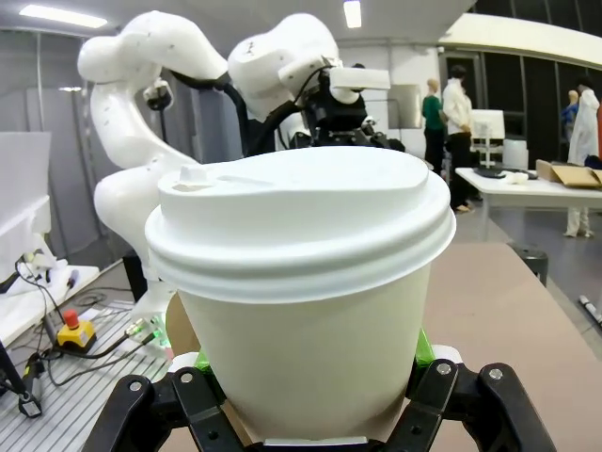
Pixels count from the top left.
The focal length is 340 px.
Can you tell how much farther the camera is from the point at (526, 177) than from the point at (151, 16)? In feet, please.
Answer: 2.9 feet
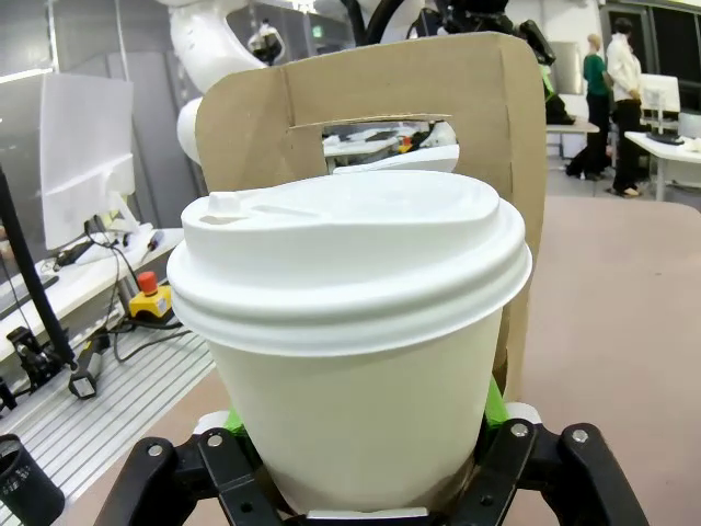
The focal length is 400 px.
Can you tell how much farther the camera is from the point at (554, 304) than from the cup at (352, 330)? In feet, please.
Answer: 1.0 feet
